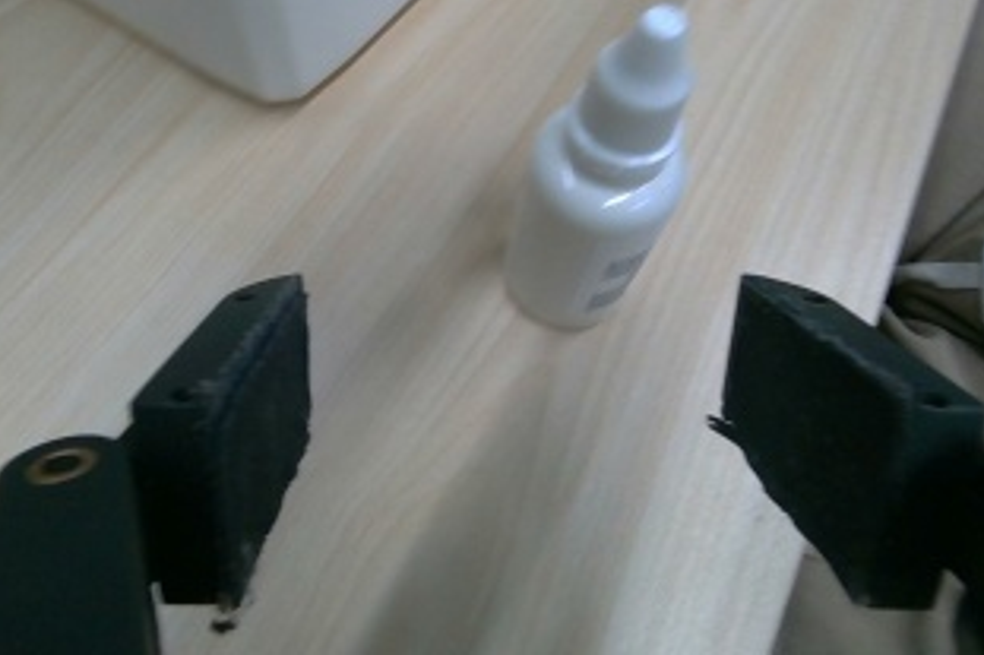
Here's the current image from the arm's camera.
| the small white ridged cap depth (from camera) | 107mm |
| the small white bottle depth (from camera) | 123mm |
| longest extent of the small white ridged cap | 25mm |
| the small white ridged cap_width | 15mm |
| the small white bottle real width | 28mm |
